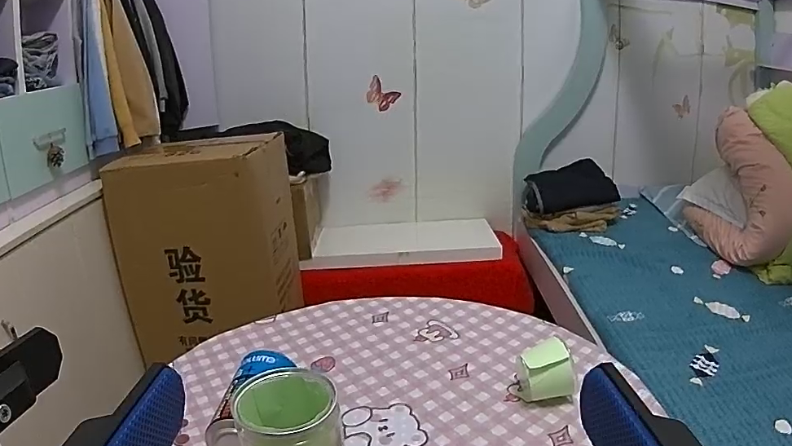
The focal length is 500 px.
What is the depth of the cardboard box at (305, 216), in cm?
166.5
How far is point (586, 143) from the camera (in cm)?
183.3
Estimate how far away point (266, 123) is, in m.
1.802
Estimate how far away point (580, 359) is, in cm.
52.4
